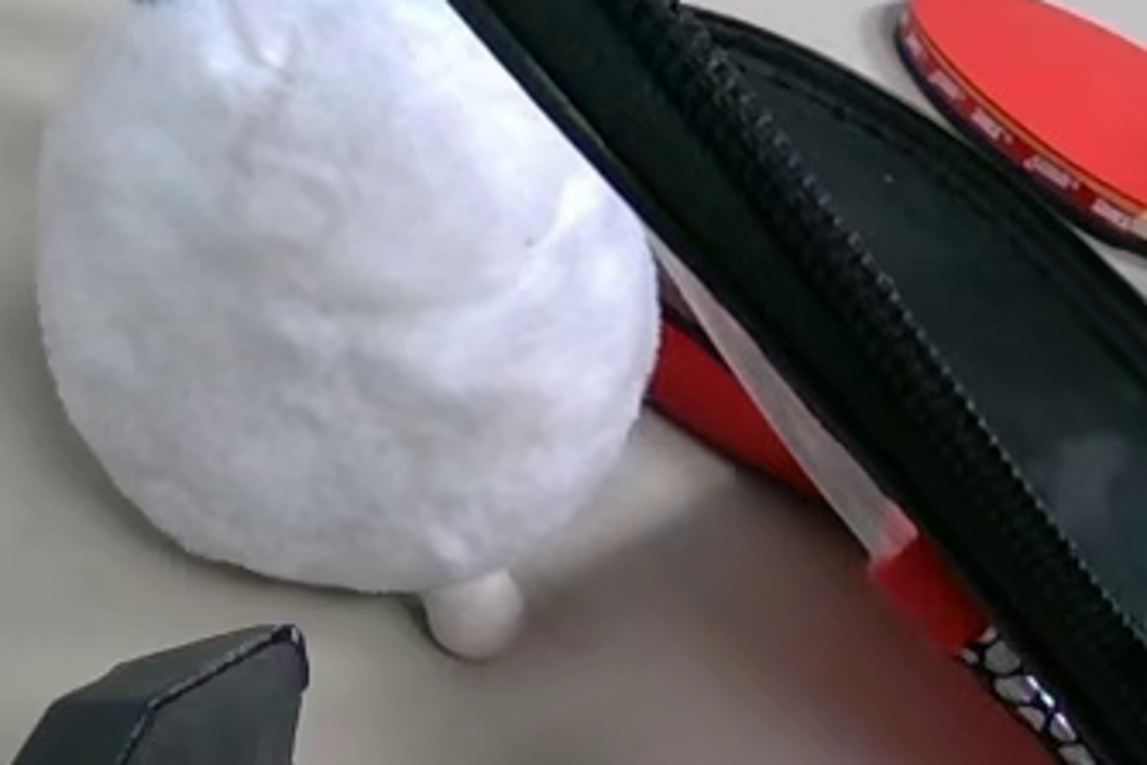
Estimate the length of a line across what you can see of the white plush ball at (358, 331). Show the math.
Physical size ≈ 6.6 cm
Edge pixels: (103, 42), (542, 539)
Size in the image = √((542 − 103)² + (539 − 42)²) = 663 px
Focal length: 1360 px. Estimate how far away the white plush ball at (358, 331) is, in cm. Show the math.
Distance = focal length × physical size ÷ size in the image = 1360 × 6.6 ÷ 663 = 13.5 cm
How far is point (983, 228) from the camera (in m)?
0.286
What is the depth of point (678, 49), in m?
0.089
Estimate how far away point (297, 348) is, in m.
0.128
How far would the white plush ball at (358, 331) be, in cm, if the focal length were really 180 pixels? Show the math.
Distance = focal length × physical size ÷ size in the image = 180 × 6.6 ÷ 663 = 1.8 cm
